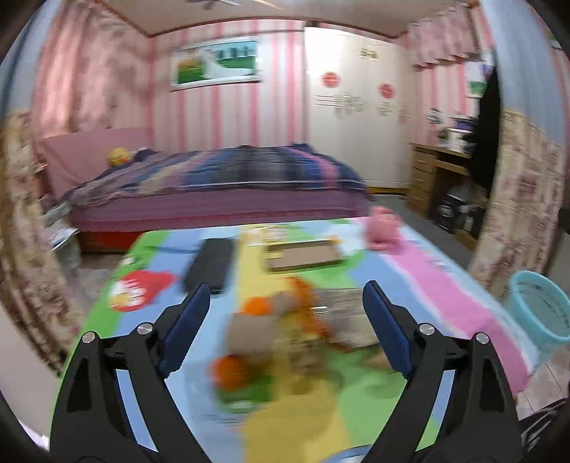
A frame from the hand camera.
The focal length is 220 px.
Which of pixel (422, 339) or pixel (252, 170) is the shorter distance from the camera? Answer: pixel (422, 339)
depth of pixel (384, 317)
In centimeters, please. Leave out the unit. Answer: 8.3
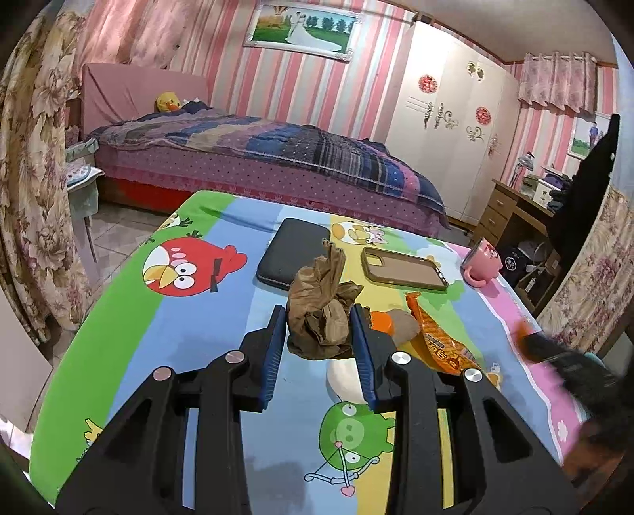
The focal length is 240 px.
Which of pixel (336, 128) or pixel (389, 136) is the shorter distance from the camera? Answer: pixel (389, 136)
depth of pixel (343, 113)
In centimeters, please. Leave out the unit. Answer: 262.8
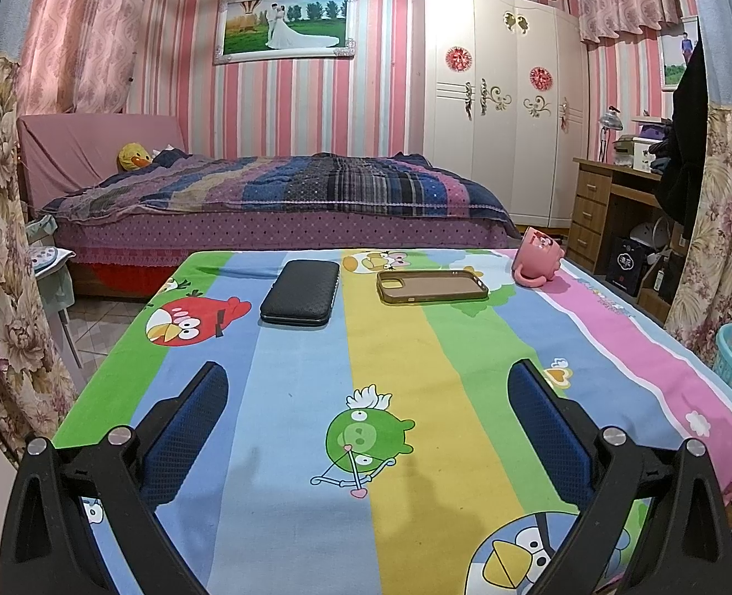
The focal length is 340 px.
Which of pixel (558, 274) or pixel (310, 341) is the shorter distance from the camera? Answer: pixel (310, 341)
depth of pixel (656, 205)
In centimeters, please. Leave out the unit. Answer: 127.2
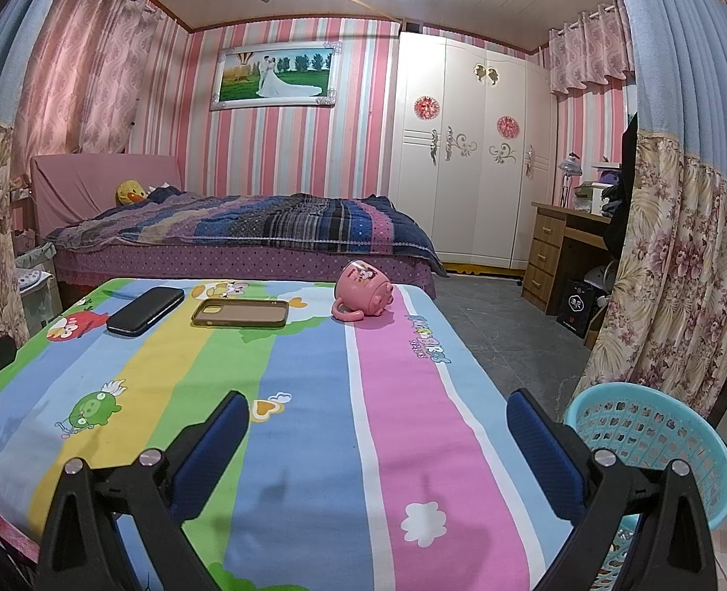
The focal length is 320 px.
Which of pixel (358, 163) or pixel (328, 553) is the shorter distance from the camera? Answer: pixel (328, 553)
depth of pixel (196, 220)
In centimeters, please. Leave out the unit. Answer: 124.9
